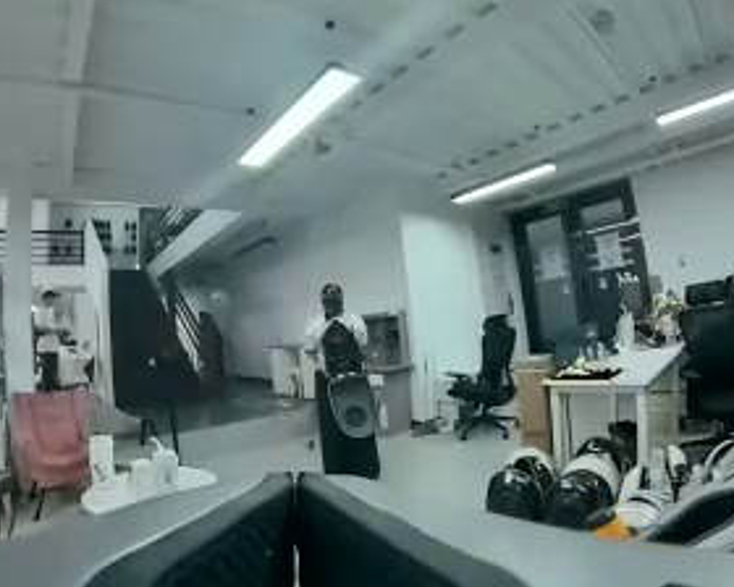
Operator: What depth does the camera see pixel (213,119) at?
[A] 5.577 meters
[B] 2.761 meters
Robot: B
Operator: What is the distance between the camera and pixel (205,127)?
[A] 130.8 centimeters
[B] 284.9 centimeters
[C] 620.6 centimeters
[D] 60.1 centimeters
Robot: B
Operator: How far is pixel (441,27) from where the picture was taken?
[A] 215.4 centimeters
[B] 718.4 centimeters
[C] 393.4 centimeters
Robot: A
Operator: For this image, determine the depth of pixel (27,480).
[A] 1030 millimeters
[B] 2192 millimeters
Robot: B
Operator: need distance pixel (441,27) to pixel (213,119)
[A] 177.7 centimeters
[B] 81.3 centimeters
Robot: A
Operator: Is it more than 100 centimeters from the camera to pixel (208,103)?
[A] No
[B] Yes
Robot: B
